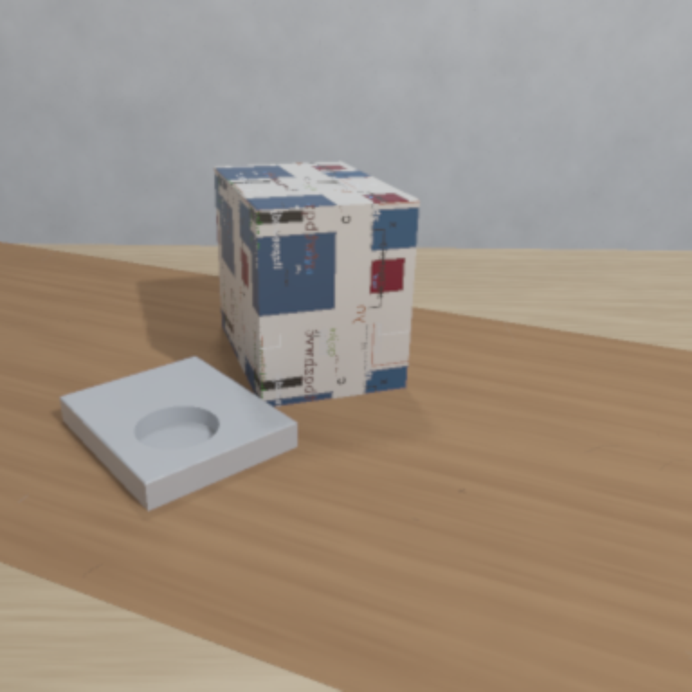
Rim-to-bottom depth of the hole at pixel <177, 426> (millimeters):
7 mm
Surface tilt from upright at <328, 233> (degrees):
0°
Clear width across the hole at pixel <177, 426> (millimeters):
29 mm
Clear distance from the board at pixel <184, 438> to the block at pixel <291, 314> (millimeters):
6 mm
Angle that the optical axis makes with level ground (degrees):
24°
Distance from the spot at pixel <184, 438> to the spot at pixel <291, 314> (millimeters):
60 mm
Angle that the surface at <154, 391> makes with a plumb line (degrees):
90°
